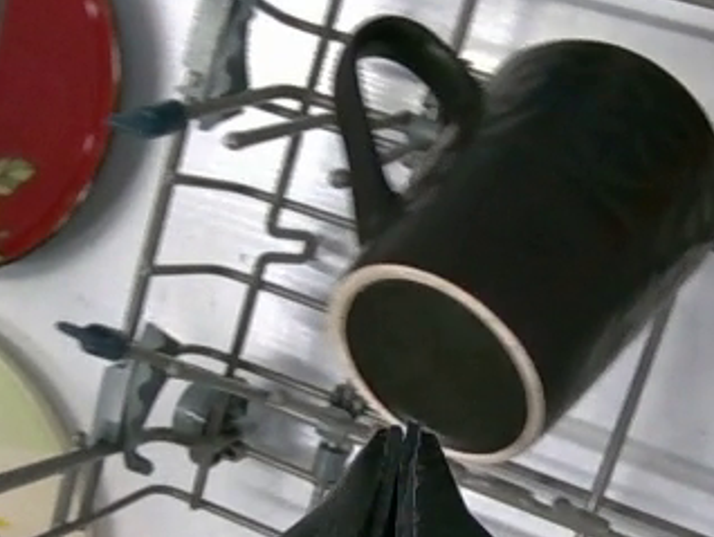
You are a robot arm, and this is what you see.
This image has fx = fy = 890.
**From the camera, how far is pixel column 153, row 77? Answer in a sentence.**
The range from the camera to pixel column 153, row 77 is 36.6 centimeters.

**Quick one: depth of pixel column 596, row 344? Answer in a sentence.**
Judging by eye, pixel column 596, row 344 is 17.1 centimeters from the camera.

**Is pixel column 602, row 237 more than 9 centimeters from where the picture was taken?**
yes

